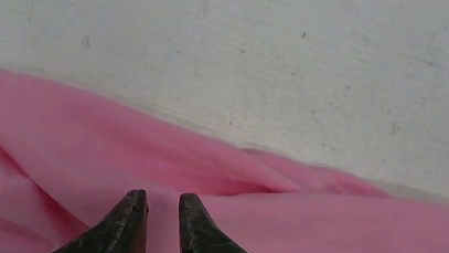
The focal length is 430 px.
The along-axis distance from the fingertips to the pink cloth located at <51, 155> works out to 45mm.
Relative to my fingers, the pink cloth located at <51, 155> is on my left.
